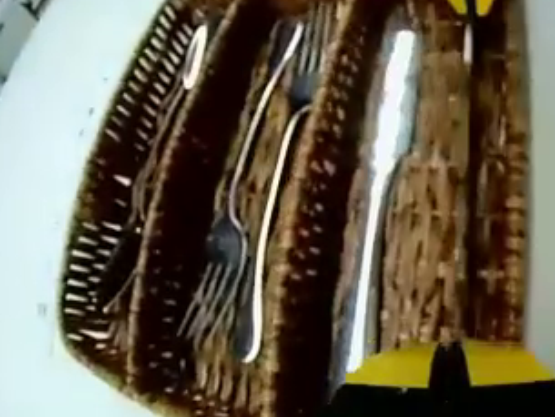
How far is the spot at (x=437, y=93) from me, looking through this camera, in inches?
About 7.0 in
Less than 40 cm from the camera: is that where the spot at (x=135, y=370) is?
Yes
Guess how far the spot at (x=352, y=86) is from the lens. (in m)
About 0.182 m
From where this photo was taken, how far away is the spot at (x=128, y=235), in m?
About 0.252 m
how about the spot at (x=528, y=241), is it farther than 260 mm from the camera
No
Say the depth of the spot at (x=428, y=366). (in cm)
About 8.8 cm
